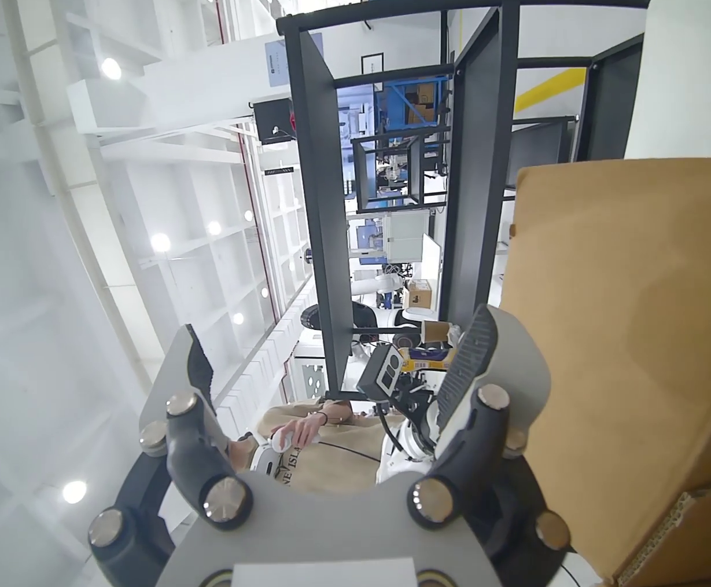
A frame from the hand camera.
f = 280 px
Query: I'd like to know which is nearer the camera: the surface at x=145, y=329 or the surface at x=463, y=170.
Result: surface at x=463, y=170
Query: The surface at x=471, y=54 or the surface at x=393, y=359, which one's closer?
Result: surface at x=393, y=359
Query: The surface at x=512, y=325 closer than 3.8 cm to the lens? True or false?
Result: false
Query: Report the depth value at the surface at x=471, y=483. Report lengths in centimeters. Leave out the unit.
Result: 6.1
Query: Estimate the camera's range to the surface at x=480, y=177. Report lengths in centimeters. Leave out the unit.
Result: 55.3
